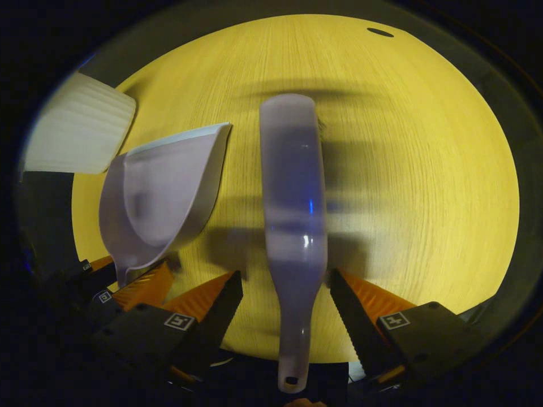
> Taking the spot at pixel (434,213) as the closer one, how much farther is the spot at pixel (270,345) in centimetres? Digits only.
3.7
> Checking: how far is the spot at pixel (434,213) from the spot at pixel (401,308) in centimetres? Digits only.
9.8
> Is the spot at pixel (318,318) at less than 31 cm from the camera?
yep
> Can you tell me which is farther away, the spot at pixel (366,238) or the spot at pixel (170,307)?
spot at pixel (366,238)
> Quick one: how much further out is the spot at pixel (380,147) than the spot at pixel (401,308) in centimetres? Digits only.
5.4
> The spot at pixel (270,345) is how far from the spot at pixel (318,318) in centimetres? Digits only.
7.6
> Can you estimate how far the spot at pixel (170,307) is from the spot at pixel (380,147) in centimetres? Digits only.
18.4
